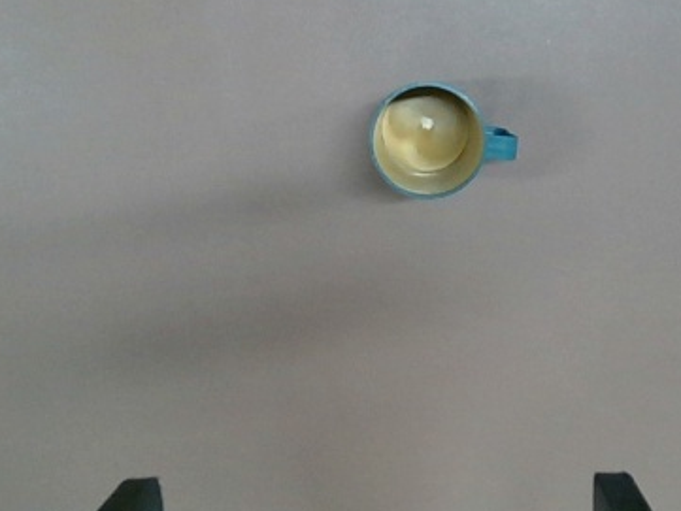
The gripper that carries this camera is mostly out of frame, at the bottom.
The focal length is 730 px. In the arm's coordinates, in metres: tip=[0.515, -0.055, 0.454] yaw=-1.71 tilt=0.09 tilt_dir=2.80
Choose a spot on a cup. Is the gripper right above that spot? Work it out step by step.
Cup: at (432, 140)
Spot straight below the gripper: (417, 189)
Error right in the image ≈ 0.012 m
Error up in the image ≈ 0.036 m
Image right, in the arm's axes = (cos(yaw), sin(yaw)) = (cos(-1.71), sin(-1.71)) = (-0.139, -0.990)
Image up, in the arm's axes = (-sin(yaw), cos(yaw)) = (0.990, -0.139)
Move = error right · image right + error up · image up = 0.012 · (-0.139, -0.990) + 0.036 · (0.990, -0.139) = (0.034, -0.017) m
Goal = tip + move = (0.515, -0.055) + (0.034, -0.017) = (0.549, -0.072) m
Length of the move = √(0.034² + (-0.017)²) = 0.038 m
Lined up (within 0.02 m)? 0.038 ≥ 0.02, so no
